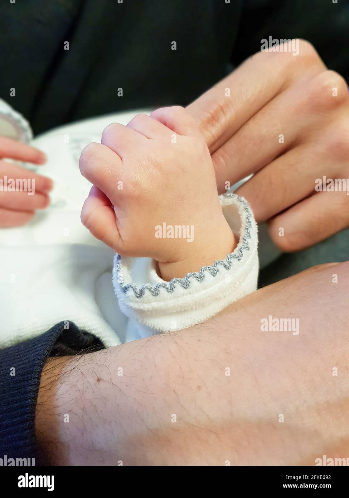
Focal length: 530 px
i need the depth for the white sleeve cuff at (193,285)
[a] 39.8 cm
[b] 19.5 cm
b

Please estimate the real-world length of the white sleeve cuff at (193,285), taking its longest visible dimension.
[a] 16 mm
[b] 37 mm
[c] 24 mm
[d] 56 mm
d

